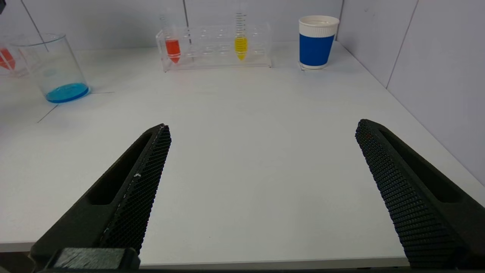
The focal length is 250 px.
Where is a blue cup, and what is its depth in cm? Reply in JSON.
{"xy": [319, 25], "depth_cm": 45.4}
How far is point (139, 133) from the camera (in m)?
0.361
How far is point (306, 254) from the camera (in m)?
0.212
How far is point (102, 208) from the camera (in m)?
0.075
